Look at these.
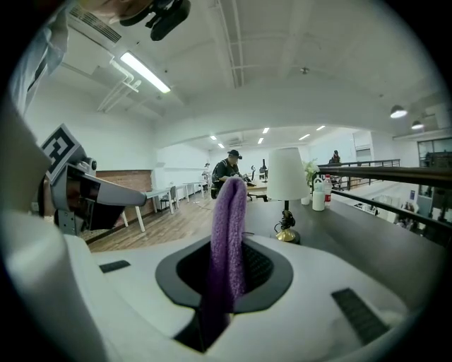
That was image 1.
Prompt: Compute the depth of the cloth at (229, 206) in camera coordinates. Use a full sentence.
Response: Measured from the camera, the cloth at (229, 206) is 0.10 metres away.

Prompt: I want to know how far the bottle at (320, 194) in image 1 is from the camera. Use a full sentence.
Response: Measured from the camera, the bottle at (320, 194) in image 1 is 0.55 metres away.

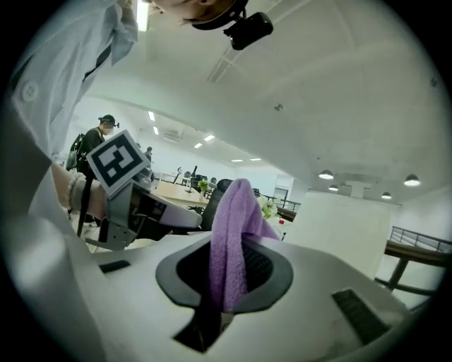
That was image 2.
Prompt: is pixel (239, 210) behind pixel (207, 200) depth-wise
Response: Nope

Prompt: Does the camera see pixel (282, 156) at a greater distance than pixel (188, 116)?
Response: Yep

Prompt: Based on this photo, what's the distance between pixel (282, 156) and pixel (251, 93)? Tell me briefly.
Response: Pixel (282, 156) and pixel (251, 93) are 2.29 metres apart.

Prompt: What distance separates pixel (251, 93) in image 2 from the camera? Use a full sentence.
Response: The range from the camera to pixel (251, 93) in image 2 is 2.31 metres.

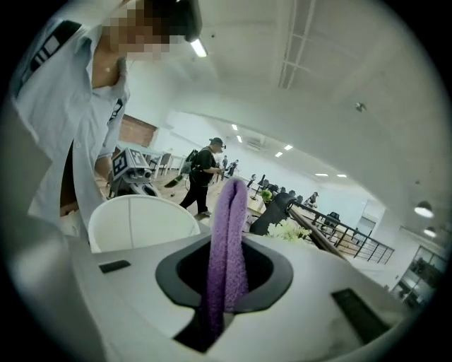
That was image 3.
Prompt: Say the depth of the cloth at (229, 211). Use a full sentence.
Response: Relative to the camera, the cloth at (229, 211) sits at a depth of 0.09 metres.

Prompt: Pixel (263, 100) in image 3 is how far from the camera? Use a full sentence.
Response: Relative to the camera, pixel (263, 100) in image 3 sits at a depth of 2.06 metres.

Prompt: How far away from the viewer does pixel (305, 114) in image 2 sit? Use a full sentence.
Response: The distance between the lens and pixel (305, 114) in image 2 is 2.25 metres.

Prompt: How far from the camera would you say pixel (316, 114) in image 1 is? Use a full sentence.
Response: Measured from the camera, pixel (316, 114) in image 1 is 2.11 metres away.

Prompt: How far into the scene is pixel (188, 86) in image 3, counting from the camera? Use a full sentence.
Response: By my estimate, pixel (188, 86) in image 3 is 2.54 metres from the camera.

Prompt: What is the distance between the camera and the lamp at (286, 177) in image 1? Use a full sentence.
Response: The depth of the lamp at (286, 177) in image 1 is 0.32 metres.

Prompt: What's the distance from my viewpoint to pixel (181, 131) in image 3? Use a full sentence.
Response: Pixel (181, 131) in image 3 lies at roughly 3.67 metres from the camera.

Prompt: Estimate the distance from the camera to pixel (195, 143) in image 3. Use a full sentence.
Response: The camera sees pixel (195, 143) in image 3 at a depth of 4.76 metres.

